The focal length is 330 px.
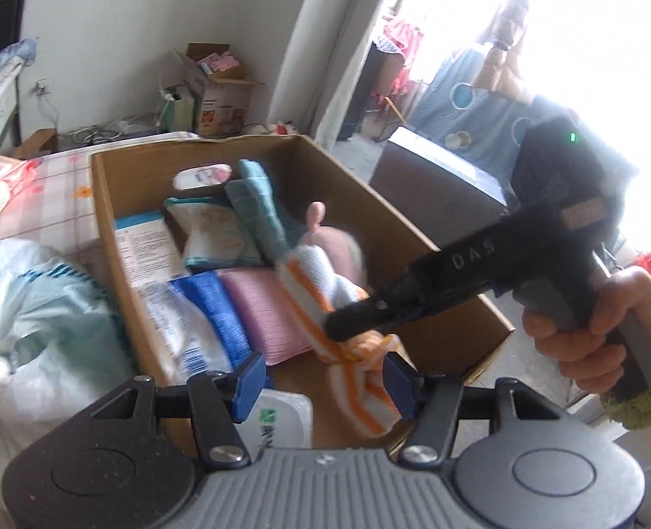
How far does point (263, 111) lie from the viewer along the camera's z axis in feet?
5.26

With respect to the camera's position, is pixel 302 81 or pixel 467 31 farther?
pixel 467 31

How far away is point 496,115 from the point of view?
1838 millimetres

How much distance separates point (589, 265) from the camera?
0.13m

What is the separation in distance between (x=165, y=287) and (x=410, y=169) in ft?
3.80

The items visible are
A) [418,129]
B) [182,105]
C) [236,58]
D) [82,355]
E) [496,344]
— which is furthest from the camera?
[418,129]

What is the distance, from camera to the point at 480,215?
3.936 feet

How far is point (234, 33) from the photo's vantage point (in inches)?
62.89

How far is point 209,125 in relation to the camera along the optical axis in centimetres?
162.4

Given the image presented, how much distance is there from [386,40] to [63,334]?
2.17m

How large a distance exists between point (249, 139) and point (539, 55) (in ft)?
6.85

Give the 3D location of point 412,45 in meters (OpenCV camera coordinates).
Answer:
(0.686, -1.766, 2.147)

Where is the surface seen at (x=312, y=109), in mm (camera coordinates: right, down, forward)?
(-73, -860, 1684)

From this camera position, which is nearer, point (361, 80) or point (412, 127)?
point (361, 80)

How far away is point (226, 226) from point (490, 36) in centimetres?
183.1

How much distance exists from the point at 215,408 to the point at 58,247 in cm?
37.6

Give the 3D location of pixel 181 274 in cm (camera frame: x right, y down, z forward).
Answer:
(-14.2, 0.9, 30.2)

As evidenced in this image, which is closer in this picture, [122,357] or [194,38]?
[122,357]

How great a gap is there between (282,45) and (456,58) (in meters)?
1.31

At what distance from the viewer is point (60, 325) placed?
0.15 metres

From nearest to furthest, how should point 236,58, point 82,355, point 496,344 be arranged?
point 82,355 → point 496,344 → point 236,58

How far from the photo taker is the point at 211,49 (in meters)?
1.60

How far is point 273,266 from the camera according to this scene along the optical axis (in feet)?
1.15
